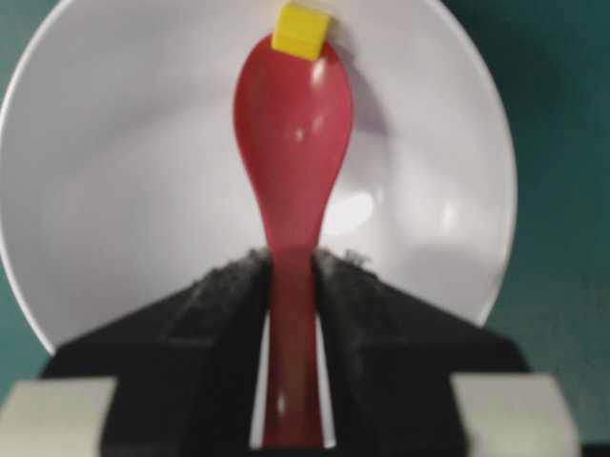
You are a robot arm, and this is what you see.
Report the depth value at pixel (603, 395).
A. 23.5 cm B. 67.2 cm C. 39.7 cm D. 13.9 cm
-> A.
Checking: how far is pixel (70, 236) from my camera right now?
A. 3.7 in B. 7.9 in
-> B.
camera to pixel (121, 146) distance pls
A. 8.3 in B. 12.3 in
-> A.
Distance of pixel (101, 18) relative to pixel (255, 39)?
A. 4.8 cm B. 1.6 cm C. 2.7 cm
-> A.
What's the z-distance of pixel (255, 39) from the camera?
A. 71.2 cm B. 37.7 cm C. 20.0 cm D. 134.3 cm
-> C.
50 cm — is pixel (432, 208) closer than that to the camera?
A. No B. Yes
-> B.
